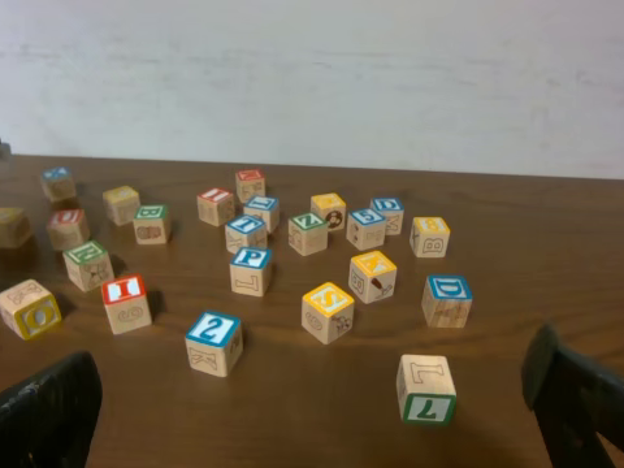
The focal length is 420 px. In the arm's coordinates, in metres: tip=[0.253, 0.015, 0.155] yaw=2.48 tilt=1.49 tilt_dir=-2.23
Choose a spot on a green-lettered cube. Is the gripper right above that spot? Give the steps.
Green-lettered cube: pixel (427, 389)
Spot straight below the gripper: below the image
Offset right in the image ≈ 0.071 m
Offset up in the image ≈ 0.107 m
Image right, in the arm's axes = (cos(yaw), sin(yaw)) = (cos(2.48), sin(2.48)) = (-0.789, 0.614)
Image up, in the arm's axes = (-sin(yaw), cos(yaw)) = (-0.614, -0.789)
Move = offset right × image right + offset up × image up = 0.071 × (-0.789, 0.614) + 0.107 × (-0.614, -0.789) = (-0.122, -0.041) m
Target = tip + move = (0.253, 0.015) + (-0.122, -0.041) = (0.131, -0.026) m
Length of the move = √((-0.122)² + (-0.041)²) = 0.129 m
Lined up (within 0.02 m)? 0.129 ≥ 0.02, so no
